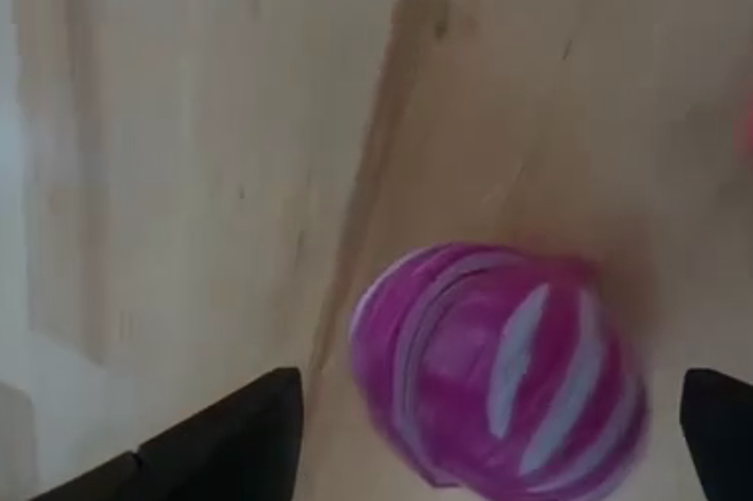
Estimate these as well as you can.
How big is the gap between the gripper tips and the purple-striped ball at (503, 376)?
0.7 centimetres

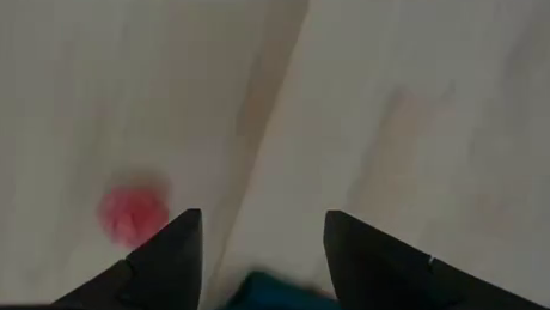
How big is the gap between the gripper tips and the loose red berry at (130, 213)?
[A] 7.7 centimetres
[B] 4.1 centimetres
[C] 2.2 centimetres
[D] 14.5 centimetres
A

